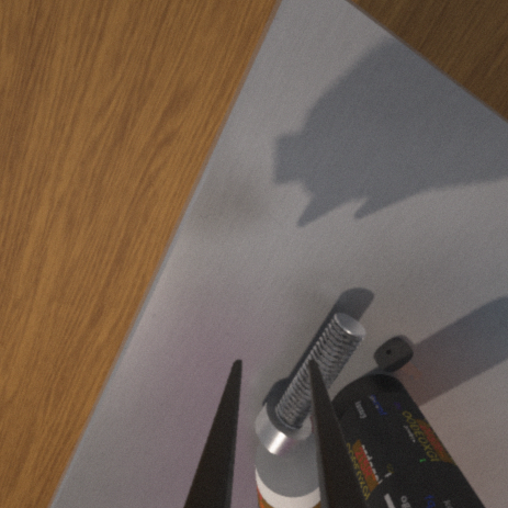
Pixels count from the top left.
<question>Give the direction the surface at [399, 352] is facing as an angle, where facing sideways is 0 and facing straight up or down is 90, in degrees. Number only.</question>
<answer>90</answer>
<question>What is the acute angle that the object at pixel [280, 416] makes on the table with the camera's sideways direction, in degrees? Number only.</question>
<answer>64</answer>
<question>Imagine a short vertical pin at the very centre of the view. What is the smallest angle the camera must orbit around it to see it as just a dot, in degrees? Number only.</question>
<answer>27</answer>
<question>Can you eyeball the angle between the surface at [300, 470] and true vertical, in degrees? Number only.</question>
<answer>0</answer>
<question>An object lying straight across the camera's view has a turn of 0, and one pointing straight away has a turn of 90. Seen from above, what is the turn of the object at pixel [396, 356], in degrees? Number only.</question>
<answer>45</answer>
